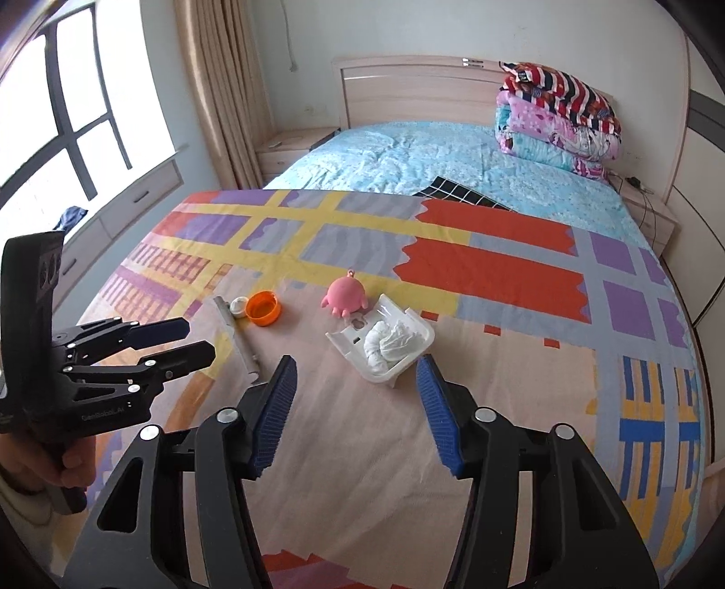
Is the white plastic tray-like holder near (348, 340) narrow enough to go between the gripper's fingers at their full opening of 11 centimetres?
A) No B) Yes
B) Yes
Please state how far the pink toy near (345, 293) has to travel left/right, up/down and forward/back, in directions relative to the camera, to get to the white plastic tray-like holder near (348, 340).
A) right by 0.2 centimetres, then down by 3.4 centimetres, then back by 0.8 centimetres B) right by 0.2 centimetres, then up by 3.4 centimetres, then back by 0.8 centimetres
A) right by 0.2 centimetres, then down by 3.4 centimetres, then back by 0.8 centimetres
